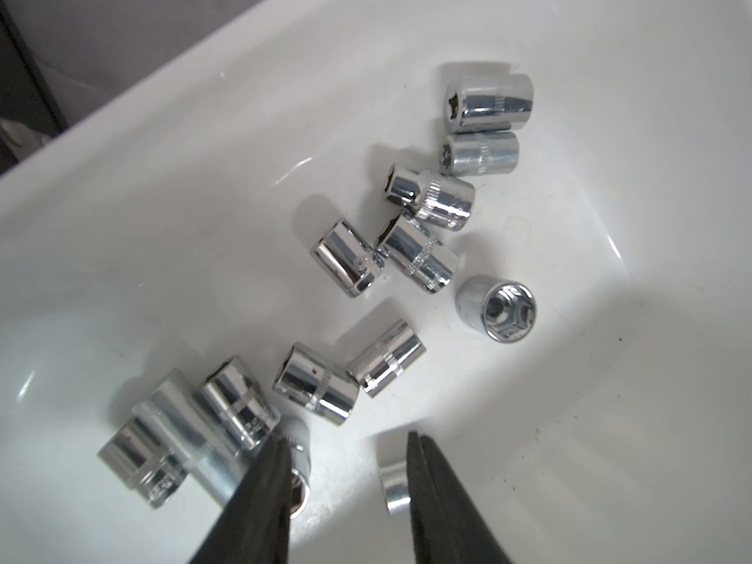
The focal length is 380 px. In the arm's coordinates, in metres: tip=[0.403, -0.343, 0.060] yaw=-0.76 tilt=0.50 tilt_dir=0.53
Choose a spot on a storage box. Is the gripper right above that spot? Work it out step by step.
Storage box: pixel (574, 41)
Where the gripper would land: (339, 408)
Error right in the image ≈ 0.068 m
Error up in the image ≈ 0.106 m
Image right, in the arm's axes = (cos(yaw), sin(yaw)) = (cos(-0.76), sin(-0.76)) = (0.725, -0.689)
Image up, in the arm's axes = (-sin(yaw), cos(yaw)) = (0.689, 0.725)
Move = error right × image right + error up × image up = 0.068 × (0.725, -0.689) + 0.106 × (0.689, 0.725) = (0.122, 0.030) m
Goal = tip + move = (0.403, -0.343) + (0.122, 0.030) = (0.525, -0.313) m
Length of the move = √(0.122² + 0.030²) = 0.126 m
Lined up (within 0.02 m)? 0.126 ≥ 0.02, so no
